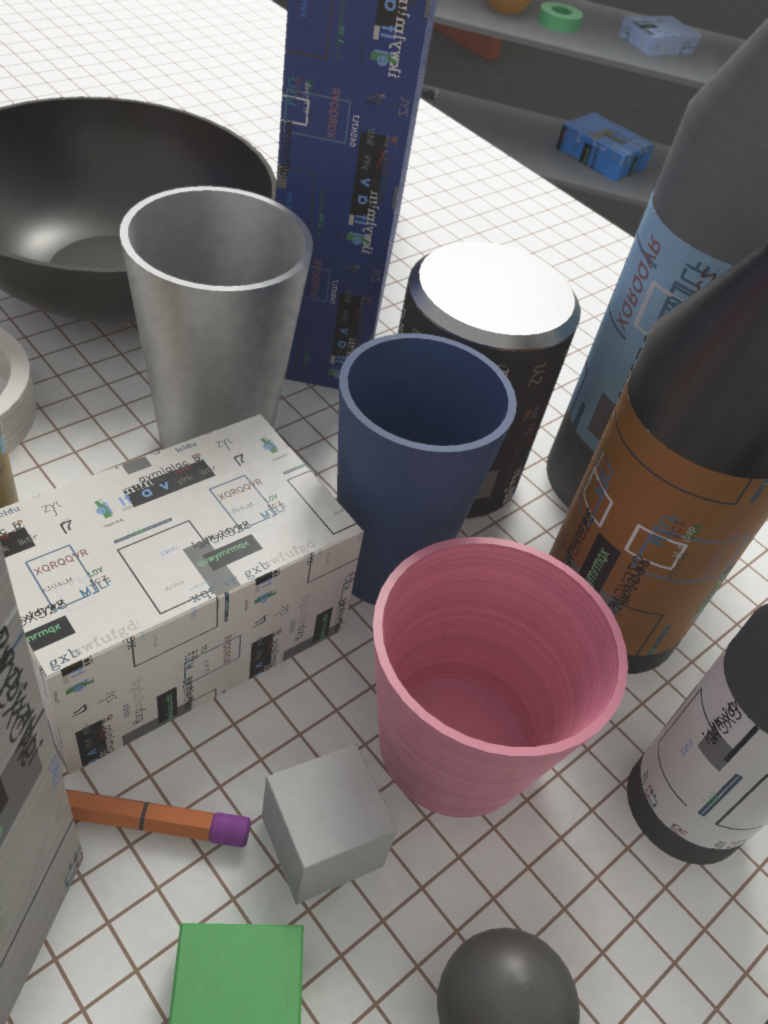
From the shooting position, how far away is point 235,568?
1.010 feet

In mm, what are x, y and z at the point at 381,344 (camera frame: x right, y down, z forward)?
(-1, -64, 342)

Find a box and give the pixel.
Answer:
[174,581]

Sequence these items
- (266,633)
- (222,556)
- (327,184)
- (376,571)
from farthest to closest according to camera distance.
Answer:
(327,184)
(376,571)
(266,633)
(222,556)

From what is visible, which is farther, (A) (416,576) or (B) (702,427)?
(A) (416,576)

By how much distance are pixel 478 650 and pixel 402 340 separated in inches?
4.95

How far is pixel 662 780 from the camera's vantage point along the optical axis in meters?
0.32

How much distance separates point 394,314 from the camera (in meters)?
0.53

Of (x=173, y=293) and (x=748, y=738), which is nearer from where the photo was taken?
(x=748, y=738)

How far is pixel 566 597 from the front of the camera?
0.32 metres

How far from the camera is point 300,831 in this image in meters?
0.28

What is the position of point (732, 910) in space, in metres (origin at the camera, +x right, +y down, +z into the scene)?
(0.126, 0.144, 0.321)

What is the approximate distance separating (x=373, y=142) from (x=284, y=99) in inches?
1.60

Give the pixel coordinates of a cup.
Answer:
(214, 329)

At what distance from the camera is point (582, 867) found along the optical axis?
0.32 m

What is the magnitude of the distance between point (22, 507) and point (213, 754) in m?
0.11

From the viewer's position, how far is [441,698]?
35.7 cm

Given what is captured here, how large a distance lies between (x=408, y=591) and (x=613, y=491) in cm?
8.4

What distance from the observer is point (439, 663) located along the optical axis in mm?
357
